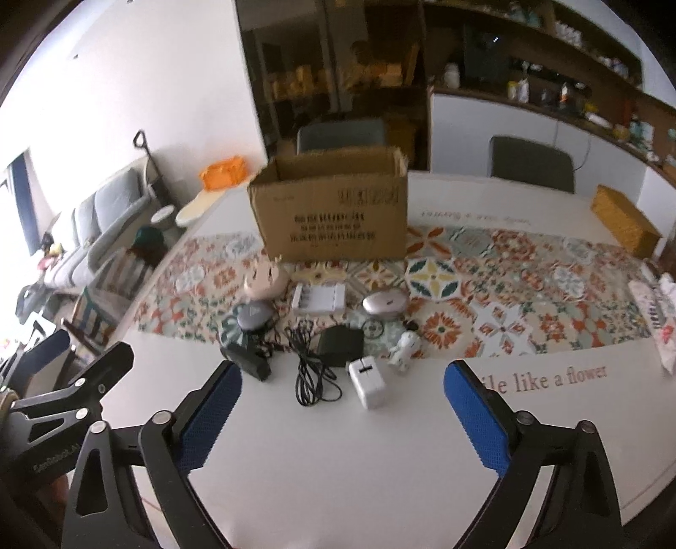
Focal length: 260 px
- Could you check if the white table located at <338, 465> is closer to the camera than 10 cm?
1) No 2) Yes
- 1
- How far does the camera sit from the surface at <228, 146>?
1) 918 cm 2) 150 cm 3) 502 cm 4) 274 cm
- 2
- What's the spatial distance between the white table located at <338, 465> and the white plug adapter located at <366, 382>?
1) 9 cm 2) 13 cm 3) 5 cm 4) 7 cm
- 1
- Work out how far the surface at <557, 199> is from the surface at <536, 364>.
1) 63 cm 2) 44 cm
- 1
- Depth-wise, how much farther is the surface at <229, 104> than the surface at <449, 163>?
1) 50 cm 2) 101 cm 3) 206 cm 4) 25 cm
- 4
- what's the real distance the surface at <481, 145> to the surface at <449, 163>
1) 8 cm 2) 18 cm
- 2
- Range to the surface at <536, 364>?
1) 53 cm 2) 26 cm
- 2
